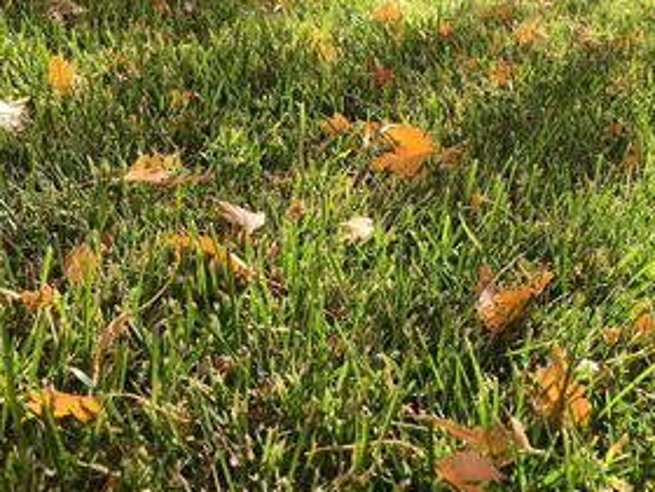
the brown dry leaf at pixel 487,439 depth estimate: 867 mm
